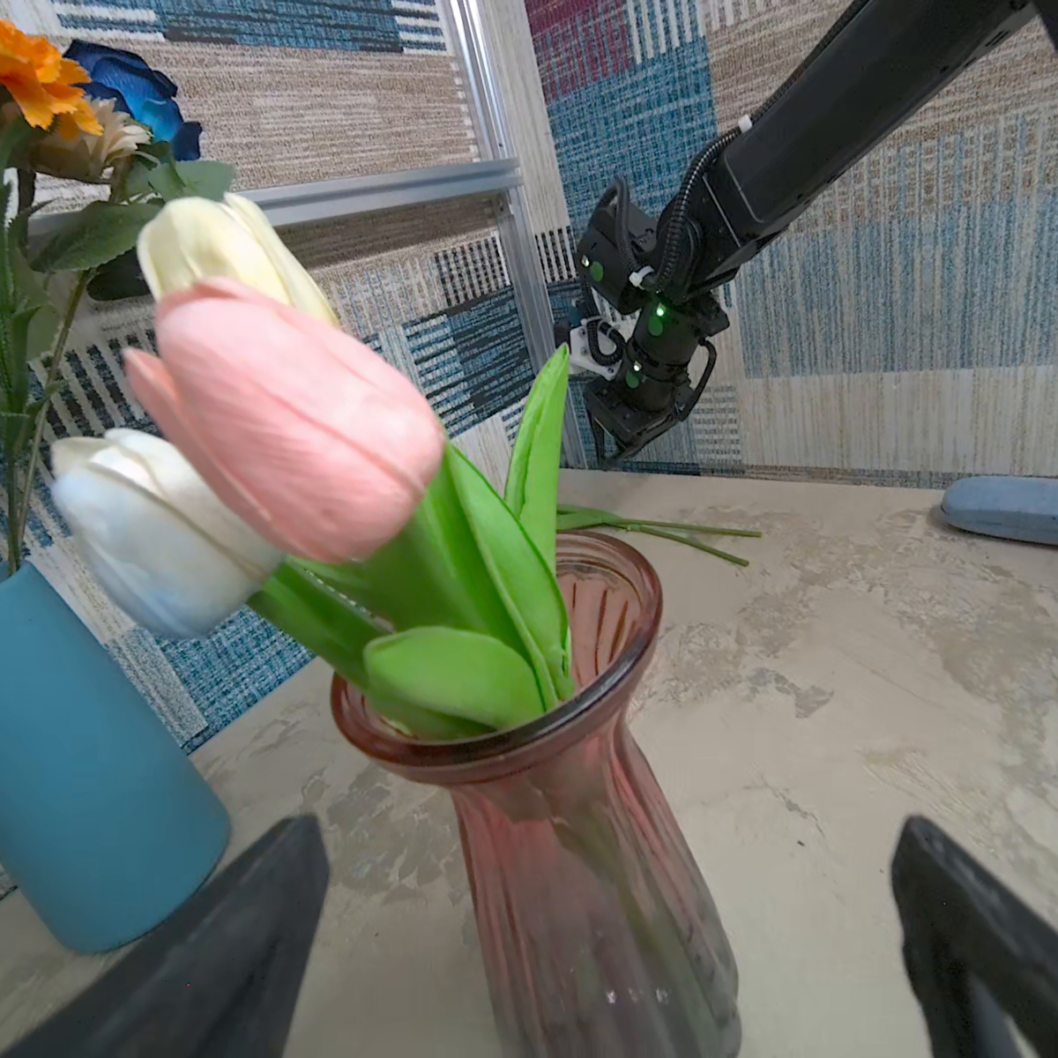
Input: How about the pink tulip @ <314, 438>, does it exceed 0.012m across?
Output: yes
Input: How far is the blue vase from me, looking through this camera? Use a full sentence.
Output: The camera is separated from the blue vase by 0.314m.
Input: What's the length of the vector from the blue vase @ <32, 725> to the pink tulip @ <314, 438>? Use a full sentence.
Output: As the crow flies, the blue vase @ <32, 725> to the pink tulip @ <314, 438> is 0.364m.
